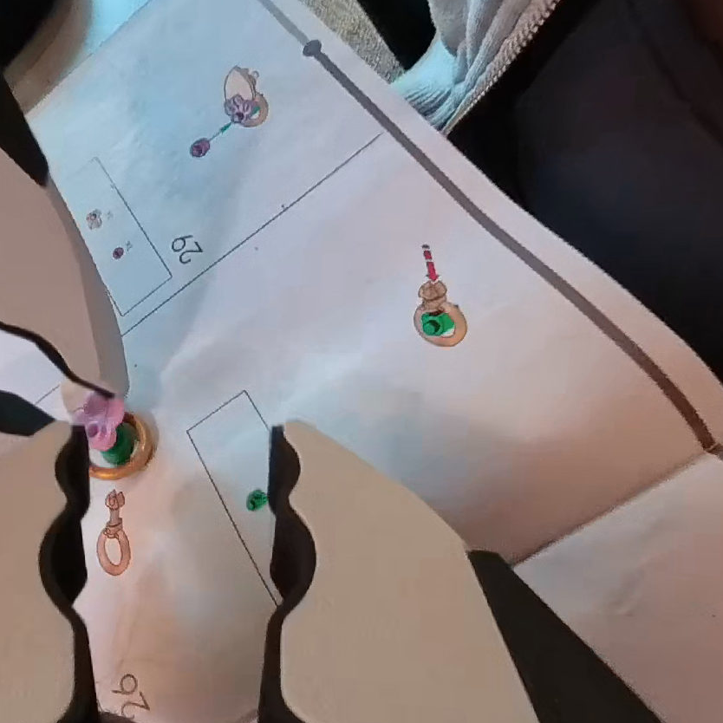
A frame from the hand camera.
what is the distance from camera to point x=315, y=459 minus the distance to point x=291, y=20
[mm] -95
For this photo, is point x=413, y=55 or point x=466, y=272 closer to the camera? point x=466, y=272
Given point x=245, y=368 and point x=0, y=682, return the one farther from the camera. point x=245, y=368
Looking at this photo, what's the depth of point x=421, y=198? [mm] 175
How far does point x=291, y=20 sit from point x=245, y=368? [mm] 102
